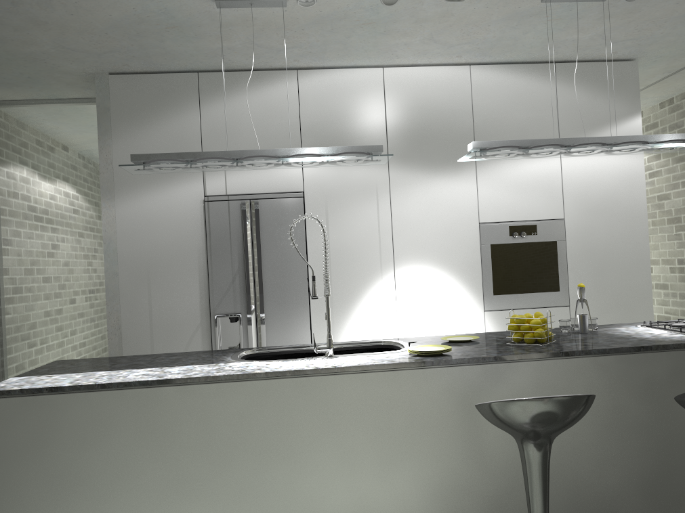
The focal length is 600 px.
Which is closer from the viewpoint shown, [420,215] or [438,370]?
[438,370]

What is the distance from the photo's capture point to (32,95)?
5010 mm

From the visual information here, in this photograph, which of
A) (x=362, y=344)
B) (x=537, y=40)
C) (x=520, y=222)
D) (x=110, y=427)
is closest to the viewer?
(x=110, y=427)

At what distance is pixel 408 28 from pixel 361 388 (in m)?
2.50

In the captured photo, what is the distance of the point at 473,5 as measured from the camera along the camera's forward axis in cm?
370

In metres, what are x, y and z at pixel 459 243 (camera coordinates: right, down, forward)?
(0.93, -0.10, 4.75)

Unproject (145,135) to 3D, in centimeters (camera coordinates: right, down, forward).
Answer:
(-149, -92, 455)

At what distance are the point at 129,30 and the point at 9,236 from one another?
2.32 m

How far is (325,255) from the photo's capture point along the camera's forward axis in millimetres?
3079

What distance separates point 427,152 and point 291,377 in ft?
8.52

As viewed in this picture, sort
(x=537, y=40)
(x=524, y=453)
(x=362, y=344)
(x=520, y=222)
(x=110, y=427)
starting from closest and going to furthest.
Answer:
(x=524, y=453), (x=110, y=427), (x=362, y=344), (x=537, y=40), (x=520, y=222)

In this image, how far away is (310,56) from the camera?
4.44m

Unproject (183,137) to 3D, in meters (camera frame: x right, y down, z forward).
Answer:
(-1.21, -0.91, 4.58)

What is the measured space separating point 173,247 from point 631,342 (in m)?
3.17

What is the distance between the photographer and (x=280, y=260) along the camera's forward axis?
15.0 feet

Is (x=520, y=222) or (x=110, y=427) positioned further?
(x=520, y=222)

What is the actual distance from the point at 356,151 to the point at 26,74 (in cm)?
277

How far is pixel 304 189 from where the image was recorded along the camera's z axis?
465 cm

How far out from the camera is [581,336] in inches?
130

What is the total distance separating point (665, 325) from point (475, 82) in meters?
2.40

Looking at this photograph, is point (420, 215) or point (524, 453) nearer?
point (524, 453)

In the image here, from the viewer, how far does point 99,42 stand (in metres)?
3.96

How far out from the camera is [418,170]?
4.73 m
